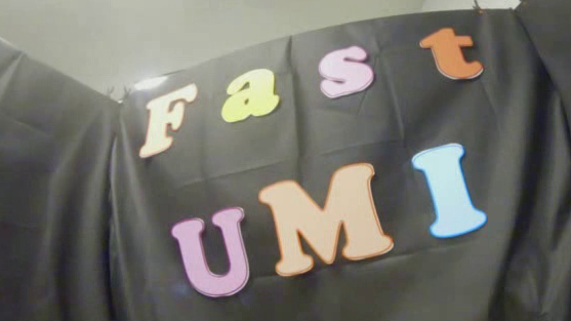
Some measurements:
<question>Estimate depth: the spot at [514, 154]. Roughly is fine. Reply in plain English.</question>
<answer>Relative to the camera, the spot at [514, 154] sits at a depth of 0.92 m.</answer>
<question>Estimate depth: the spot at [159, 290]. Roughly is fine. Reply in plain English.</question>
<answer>Relative to the camera, the spot at [159, 290] sits at a depth of 1.18 m.</answer>
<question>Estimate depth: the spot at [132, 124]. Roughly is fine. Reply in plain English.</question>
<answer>Relative to the camera, the spot at [132, 124] sits at a depth of 1.57 m.</answer>
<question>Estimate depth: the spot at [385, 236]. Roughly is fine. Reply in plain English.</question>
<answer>Relative to the camera, the spot at [385, 236] sits at a depth of 1.00 m.</answer>
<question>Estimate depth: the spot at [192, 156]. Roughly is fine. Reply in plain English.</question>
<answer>Relative to the camera, the spot at [192, 156] sits at a depth of 1.38 m.</answer>
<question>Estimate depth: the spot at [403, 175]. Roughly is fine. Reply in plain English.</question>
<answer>Relative to the camera, the spot at [403, 175] sits at a depth of 1.06 m.</answer>
